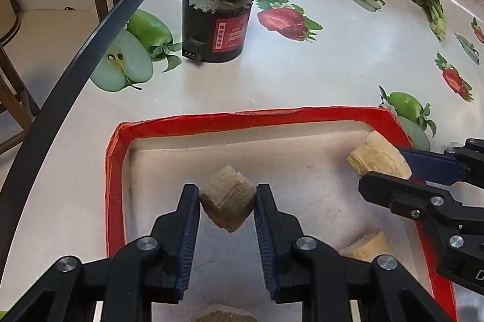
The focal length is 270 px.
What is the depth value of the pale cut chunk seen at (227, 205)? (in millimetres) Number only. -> 107
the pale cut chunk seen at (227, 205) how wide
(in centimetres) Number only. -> 2.3
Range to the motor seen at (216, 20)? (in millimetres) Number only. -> 195
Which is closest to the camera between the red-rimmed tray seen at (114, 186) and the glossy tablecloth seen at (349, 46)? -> red-rimmed tray
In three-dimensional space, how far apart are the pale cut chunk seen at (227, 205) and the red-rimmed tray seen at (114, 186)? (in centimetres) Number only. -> 6.8
